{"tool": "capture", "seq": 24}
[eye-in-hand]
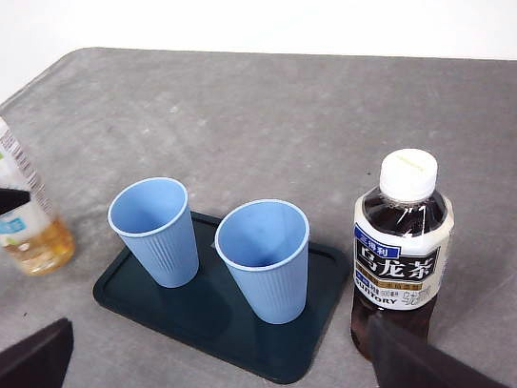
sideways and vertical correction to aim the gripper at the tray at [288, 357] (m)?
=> Move 0.064m right and 0.186m down to align with the tray at [288, 357].
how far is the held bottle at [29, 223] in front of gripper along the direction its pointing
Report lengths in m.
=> Roughly 0.335m.
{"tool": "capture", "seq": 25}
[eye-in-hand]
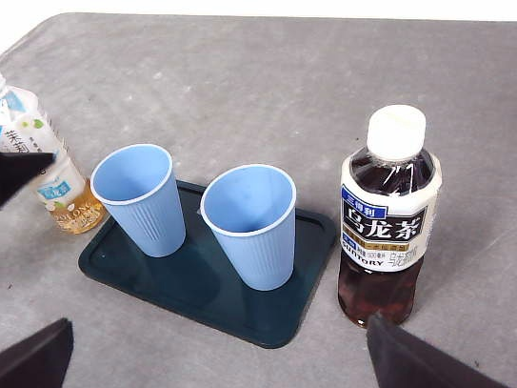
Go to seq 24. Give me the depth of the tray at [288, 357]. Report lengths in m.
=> I'd estimate 0.400m.
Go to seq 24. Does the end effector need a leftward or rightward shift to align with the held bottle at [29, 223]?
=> I'd say left.
